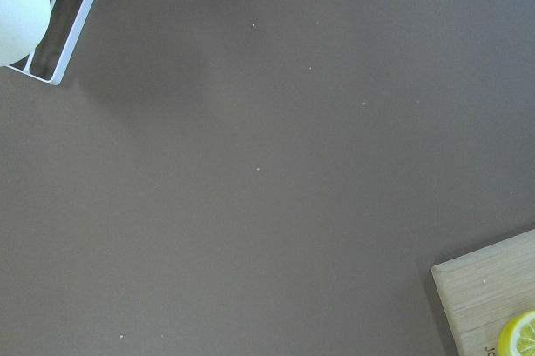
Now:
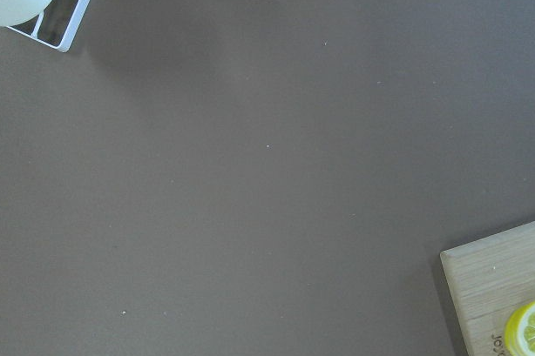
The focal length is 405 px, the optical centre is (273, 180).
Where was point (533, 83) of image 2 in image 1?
[515, 98]
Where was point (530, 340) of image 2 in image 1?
[522, 352]
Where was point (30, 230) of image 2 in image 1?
[27, 259]
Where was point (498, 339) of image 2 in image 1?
[492, 352]
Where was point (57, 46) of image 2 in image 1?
[48, 80]
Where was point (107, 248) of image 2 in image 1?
[103, 274]
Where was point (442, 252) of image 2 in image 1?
[433, 267]
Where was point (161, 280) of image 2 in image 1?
[157, 304]
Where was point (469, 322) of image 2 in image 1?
[462, 335]
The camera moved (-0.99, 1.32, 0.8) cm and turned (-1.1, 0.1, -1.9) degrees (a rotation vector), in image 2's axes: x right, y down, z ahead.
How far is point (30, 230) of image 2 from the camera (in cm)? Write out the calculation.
Match in image 1: (27, 259)
Lens distortion: small
Corrected for the turn = (27, 259) rotated by (1.1, -0.1, 1.9) degrees = (25, 243)
Disparity in y = 243 - 230 = 13 px
Pixels from centre = 243 - 180 = 63 px
Depth = (focal length * move down - pixels from centre * move ahead) / disparity = (405 * 1.32 - 63 * 0.8) / 13 = (534.6 - 50.4) / 13 = 484.2 / 13 = 37.2 cm
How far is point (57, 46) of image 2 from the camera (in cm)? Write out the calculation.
Match in image 1: (48, 80)
Lens distortion: small
Corrected for the turn = (48, 80) rotated by (1.1, -0.1, 1.9) degrees = (50, 64)
Disparity in y = 64 - 46 = 18 px
Pixels from centre = 64 - 180 = -116 px
Depth = (focal length * move down - pixels from centre * move ahead) / disparity = (405 * 1.32 - (-116) * 0.8) / 18 = (534.6 - (-92.8)) / 18 = 627.4 / 18 = 34.9 cm
